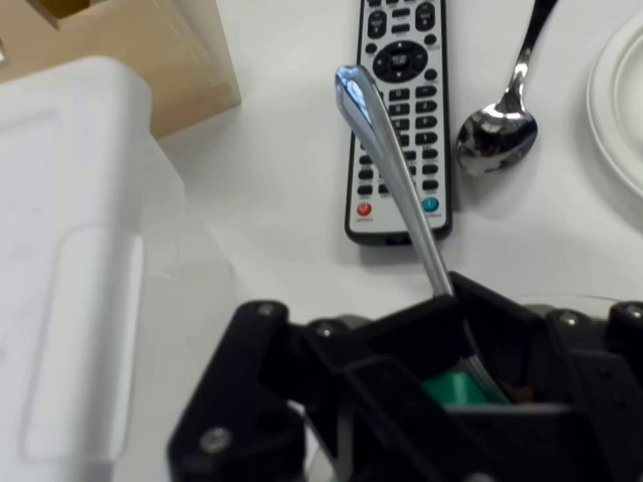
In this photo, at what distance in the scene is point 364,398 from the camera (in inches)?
3.39

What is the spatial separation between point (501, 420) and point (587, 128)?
0.20m

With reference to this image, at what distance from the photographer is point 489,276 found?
217mm

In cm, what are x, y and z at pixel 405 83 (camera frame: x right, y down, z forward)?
(4.4, -8.2, 25.2)

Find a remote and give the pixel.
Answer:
(400, 120)

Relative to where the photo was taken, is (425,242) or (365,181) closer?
(425,242)

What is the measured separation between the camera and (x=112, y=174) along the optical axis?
5.51 inches

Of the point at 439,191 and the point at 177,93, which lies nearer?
the point at 439,191

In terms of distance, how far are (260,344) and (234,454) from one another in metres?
0.03

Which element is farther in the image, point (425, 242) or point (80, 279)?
point (425, 242)

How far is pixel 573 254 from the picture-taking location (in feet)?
0.69

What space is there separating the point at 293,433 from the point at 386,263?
0.510ft

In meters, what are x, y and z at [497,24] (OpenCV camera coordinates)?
(0.102, -0.126, 0.280)

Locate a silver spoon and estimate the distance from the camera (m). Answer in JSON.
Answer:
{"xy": [392, 161], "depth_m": 0.162}

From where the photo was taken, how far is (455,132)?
25.6cm

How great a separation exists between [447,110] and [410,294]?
93 millimetres

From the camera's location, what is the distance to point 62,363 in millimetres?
115

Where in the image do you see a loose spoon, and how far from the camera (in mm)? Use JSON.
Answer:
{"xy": [497, 136], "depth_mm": 227}

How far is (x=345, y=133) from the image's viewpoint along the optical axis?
0.28 meters

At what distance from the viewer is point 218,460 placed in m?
0.08
